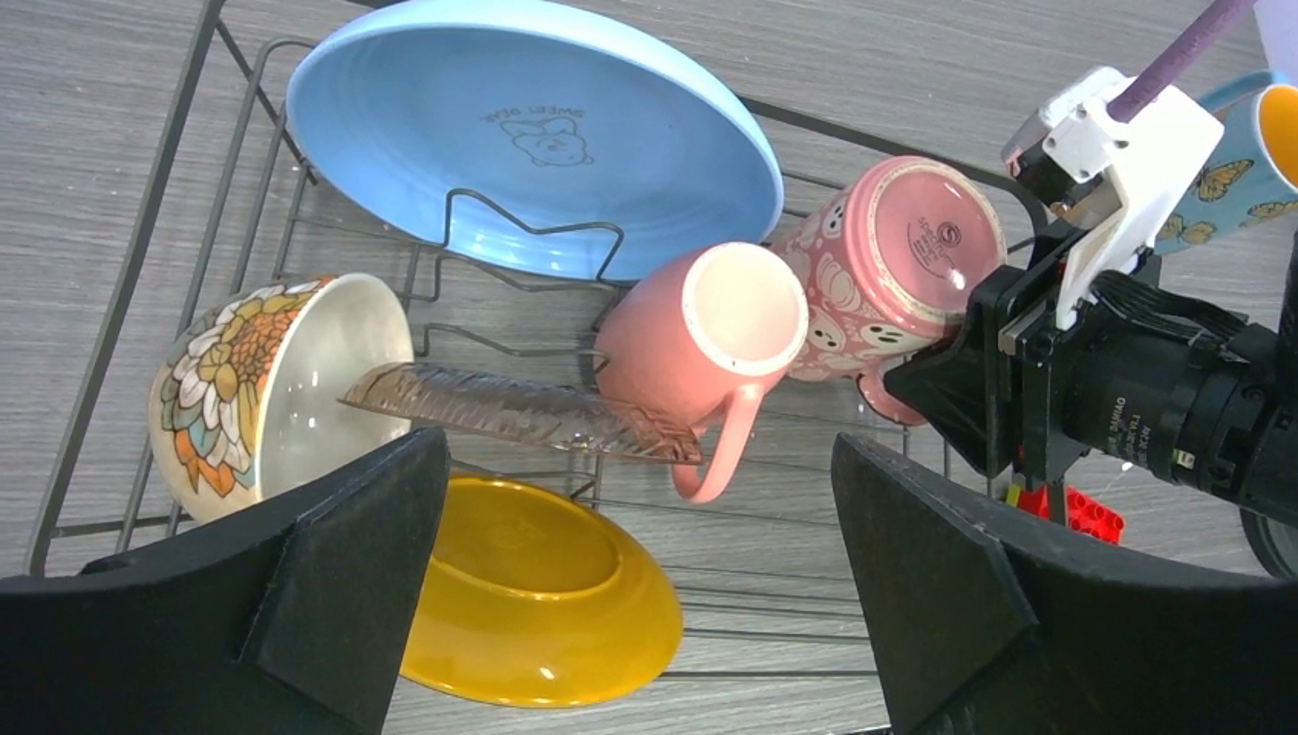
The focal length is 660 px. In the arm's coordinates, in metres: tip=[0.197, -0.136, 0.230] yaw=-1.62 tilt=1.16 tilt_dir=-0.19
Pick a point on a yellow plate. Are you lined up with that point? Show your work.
Yellow plate: at (547, 628)
Spot straight below the gripper: (528, 500)
Gap right in the picture: about -0.001 m
Gap up in the picture: about -0.046 m
Picture right, in the arm's axes = (cos(yaw), sin(yaw)) = (cos(-1.62), sin(-1.62)) = (-0.049, -0.999)
Picture up, in the arm's axes = (-sin(yaw), cos(yaw)) = (0.999, -0.049)
Move = gap right * picture right + gap up * picture up = -0.001 * (-0.049, -0.999) + (-0.046) * (0.999, -0.049) = (-0.046, 0.003) m
New position = tip + move = (0.197, -0.136) + (-0.046, 0.003) = (0.151, -0.133) m
Distance to move = sqrt((-0.046)^2 + 0.003^2) = 0.046 m
Lined up (within 0.02 m)? 0.046 >= 0.02, so no
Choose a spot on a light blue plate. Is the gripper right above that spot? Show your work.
Light blue plate: at (507, 98)
Spot straight below the gripper: (528, 500)
Gap right in the picture: about -0.026 m
Gap up in the picture: about 0.150 m
Picture right, in the arm's axes = (cos(yaw), sin(yaw)) = (cos(-1.62), sin(-1.62)) = (-0.049, -0.999)
Picture up, in the arm's axes = (-sin(yaw), cos(yaw)) = (0.999, -0.049)
Move = gap right * picture right + gap up * picture up = -0.026 * (-0.049, -0.999) + 0.150 * (0.999, -0.049) = (0.151, 0.019) m
New position = tip + move = (0.197, -0.136) + (0.151, 0.019) = (0.348, -0.117) m
Distance to move = sqrt(0.151^2 + 0.019^2) = 0.152 m
Lined up (within 0.02 m)? 0.152 >= 0.02, so no
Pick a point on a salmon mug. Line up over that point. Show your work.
Salmon mug: at (700, 337)
Spot straight below the gripper: (528, 500)
Gap right in the picture: about 0.054 m
Gap up in the picture: about 0.061 m
Picture right, in the arm's axes = (cos(yaw), sin(yaw)) = (cos(-1.62), sin(-1.62)) = (-0.049, -0.999)
Picture up, in the arm's axes = (-sin(yaw), cos(yaw)) = (0.999, -0.049)
Move = gap right * picture right + gap up * picture up = 0.054 * (-0.049, -0.999) + 0.061 * (0.999, -0.049) = (0.058, -0.057) m
New position = tip + move = (0.197, -0.136) + (0.058, -0.057) = (0.255, -0.193) m
Distance to move = sqrt(0.058^2 + (-0.057)^2) = 0.081 m
Lined up to begin with (within 0.02 m)? 0.081 >= 0.02, so no
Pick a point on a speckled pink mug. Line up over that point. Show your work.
Speckled pink mug: at (890, 253)
Spot straight below the gripper: (528, 500)
Gap right in the picture: about 0.140 m
Gap up in the picture: about 0.105 m
Picture right, in the arm's axes = (cos(yaw), sin(yaw)) = (cos(-1.62), sin(-1.62)) = (-0.049, -0.999)
Picture up, in the arm's axes = (-sin(yaw), cos(yaw)) = (0.999, -0.049)
Move = gap right * picture right + gap up * picture up = 0.140 * (-0.049, -0.999) + 0.105 * (0.999, -0.049) = (0.098, -0.145) m
New position = tip + move = (0.197, -0.136) + (0.098, -0.145) = (0.295, -0.281) m
Distance to move = sqrt(0.098^2 + (-0.145)^2) = 0.175 m
Lined up to begin with (within 0.02 m)? 0.175 >= 0.02, so no
